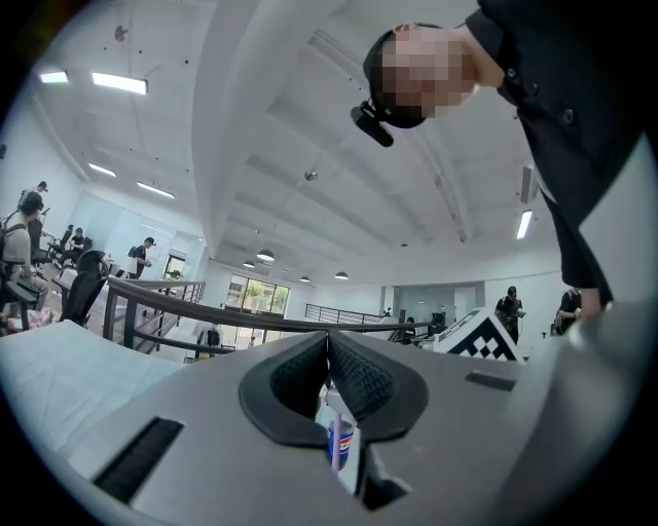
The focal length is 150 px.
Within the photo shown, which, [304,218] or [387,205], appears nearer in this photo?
[387,205]

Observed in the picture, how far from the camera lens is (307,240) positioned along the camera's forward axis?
19.583ft

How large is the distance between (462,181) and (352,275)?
5284 millimetres

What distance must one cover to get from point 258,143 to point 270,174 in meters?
0.768

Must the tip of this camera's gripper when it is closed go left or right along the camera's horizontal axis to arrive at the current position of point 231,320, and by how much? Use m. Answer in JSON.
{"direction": "left", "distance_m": 0.565}

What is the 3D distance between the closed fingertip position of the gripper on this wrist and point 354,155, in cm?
298.0

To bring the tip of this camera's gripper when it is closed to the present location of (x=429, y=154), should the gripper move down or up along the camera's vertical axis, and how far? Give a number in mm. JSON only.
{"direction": "up", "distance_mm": 1619}

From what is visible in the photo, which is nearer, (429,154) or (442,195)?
(429,154)

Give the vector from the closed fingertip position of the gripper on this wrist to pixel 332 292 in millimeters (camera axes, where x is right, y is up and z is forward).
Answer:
(261, -1563, 7059)

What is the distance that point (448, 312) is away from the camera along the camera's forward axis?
4612 millimetres

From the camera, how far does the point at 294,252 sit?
7026mm

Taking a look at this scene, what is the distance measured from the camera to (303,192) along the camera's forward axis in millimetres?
3551

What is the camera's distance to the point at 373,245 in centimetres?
576.0

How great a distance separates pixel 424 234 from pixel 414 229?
562 mm

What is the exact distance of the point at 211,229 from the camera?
274.1 cm

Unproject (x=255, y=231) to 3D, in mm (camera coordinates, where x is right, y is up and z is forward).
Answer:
(-2694, 997, 5520)

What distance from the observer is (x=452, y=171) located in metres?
1.988

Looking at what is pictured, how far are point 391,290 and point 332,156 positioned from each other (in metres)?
5.269

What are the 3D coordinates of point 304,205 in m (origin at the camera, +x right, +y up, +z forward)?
(-0.602, 1.429, 4.103)

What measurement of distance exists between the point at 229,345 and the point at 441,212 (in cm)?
996.8

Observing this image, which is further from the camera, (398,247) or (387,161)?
(398,247)

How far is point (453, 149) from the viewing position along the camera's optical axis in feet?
5.412

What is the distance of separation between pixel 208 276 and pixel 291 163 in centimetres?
634.0

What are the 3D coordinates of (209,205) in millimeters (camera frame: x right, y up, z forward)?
(-1688, 749, 1857)

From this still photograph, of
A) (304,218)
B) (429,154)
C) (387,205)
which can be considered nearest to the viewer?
(429,154)

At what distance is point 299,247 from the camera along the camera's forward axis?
660.0 centimetres

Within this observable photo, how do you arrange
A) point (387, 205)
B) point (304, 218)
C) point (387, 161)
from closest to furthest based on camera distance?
1. point (387, 161)
2. point (387, 205)
3. point (304, 218)
